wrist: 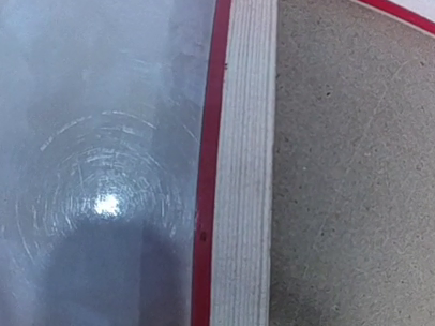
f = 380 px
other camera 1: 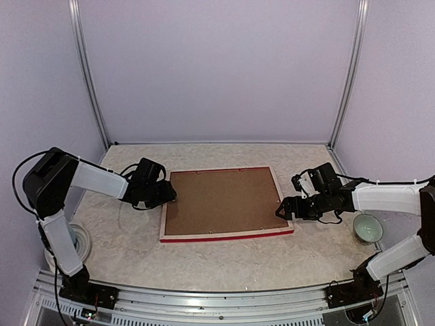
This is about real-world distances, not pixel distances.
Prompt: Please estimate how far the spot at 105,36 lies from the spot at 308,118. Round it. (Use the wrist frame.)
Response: My estimate is 3 in.

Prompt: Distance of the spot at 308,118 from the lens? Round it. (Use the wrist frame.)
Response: 5 in, roughly.

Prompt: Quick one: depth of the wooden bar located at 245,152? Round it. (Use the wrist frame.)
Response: 4 in from the camera.

